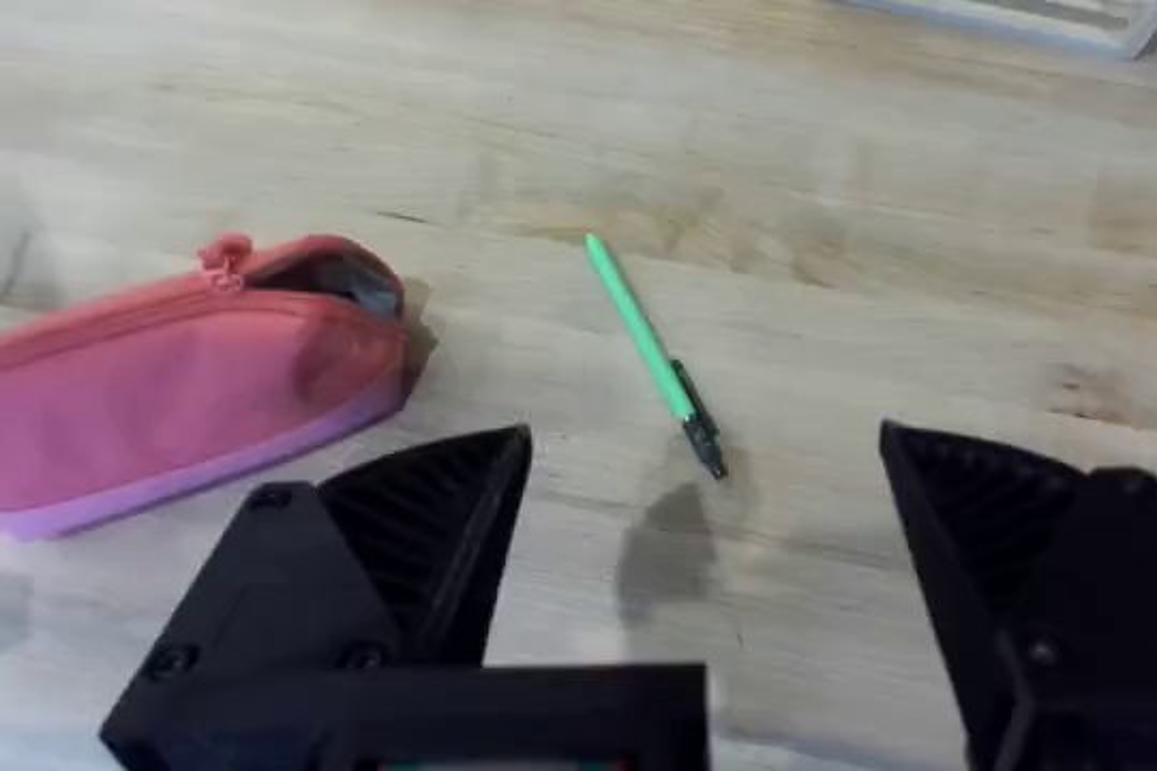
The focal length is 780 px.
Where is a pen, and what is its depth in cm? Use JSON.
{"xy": [650, 350], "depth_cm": 39.7}
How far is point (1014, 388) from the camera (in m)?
0.391
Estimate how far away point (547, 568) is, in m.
0.383
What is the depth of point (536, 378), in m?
0.406
